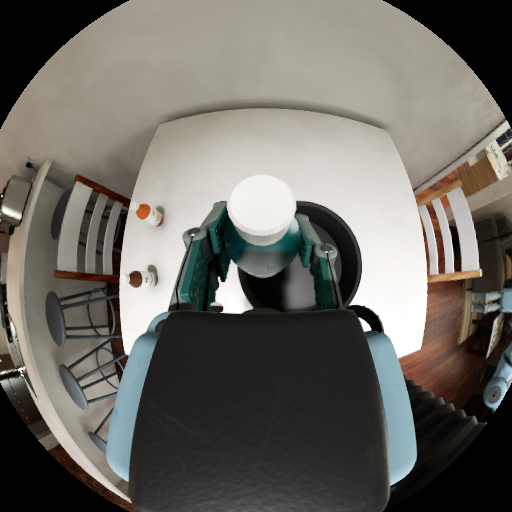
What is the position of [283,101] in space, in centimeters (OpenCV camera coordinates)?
(8.9, -50.0, 39.3)

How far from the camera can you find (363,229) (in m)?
0.338

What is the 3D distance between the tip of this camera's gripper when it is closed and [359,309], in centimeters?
9.6

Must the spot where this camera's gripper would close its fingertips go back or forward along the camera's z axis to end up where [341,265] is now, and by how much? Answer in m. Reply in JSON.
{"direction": "forward", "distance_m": 0.195}

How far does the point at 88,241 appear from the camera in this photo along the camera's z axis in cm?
47.5

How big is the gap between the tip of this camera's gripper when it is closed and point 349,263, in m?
0.236

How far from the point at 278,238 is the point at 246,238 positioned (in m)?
0.014

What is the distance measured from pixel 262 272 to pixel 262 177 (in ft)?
0.198

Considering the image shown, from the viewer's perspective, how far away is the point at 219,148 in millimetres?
383

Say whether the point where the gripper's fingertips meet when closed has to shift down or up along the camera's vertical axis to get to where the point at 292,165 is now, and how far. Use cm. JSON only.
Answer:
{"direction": "up", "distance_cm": 19.9}

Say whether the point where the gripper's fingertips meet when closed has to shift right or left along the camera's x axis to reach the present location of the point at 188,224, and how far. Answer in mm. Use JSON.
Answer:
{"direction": "left", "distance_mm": 154}

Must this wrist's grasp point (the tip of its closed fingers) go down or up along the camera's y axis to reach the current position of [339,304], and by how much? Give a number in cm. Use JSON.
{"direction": "down", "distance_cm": 3.8}

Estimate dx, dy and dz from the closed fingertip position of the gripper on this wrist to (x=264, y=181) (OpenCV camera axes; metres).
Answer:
(-0.001, -0.013, -0.068)

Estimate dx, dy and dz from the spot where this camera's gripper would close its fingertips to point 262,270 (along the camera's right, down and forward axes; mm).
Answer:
(-1, 26, -26)

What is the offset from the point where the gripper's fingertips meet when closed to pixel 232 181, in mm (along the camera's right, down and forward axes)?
(-58, -153, 234)

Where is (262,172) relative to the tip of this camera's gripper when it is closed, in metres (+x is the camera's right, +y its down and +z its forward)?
(0.010, -0.176, 0.234)

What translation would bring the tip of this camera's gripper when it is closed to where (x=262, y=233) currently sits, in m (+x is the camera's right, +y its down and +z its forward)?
(-0.002, 0.009, -0.070)

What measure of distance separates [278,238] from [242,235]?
0.016 metres

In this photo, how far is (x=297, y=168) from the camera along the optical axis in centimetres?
36.4

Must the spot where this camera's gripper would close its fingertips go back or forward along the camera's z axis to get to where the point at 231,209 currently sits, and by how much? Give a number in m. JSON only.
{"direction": "back", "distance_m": 0.069}
